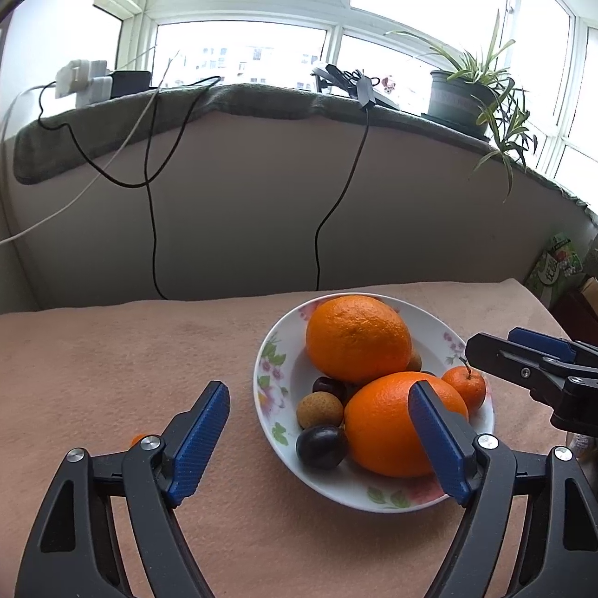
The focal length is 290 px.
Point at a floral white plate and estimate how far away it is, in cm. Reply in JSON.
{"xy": [274, 371], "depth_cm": 18.5}
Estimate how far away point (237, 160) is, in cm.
30.0
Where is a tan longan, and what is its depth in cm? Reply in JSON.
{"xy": [319, 409], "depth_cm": 15.5}
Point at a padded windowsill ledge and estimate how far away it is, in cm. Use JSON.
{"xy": [231, 100], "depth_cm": 24.7}
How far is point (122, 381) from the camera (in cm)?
17.5
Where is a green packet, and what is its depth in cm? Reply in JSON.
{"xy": [556, 269], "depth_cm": 59.0}
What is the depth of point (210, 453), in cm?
8.7
